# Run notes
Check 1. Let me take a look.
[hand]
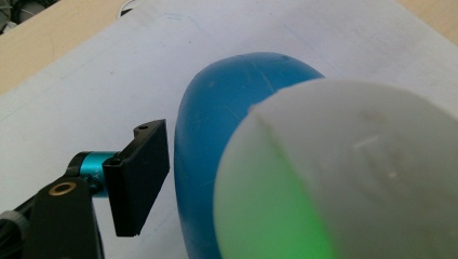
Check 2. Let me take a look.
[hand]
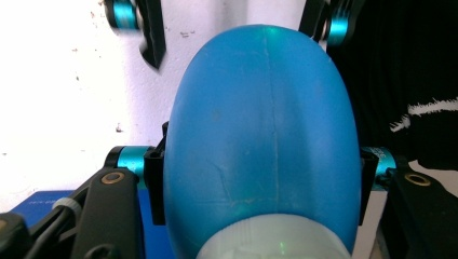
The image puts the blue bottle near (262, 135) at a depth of 6.4 centimeters.
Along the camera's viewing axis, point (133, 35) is 26.2 centimeters out.
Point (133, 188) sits 6.9 centimeters from the camera.
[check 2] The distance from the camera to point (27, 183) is 31.9 centimeters.
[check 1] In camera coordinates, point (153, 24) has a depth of 26.1 centimeters.
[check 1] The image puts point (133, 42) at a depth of 25.4 centimeters.
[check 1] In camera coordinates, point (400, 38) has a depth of 25.5 centimeters.
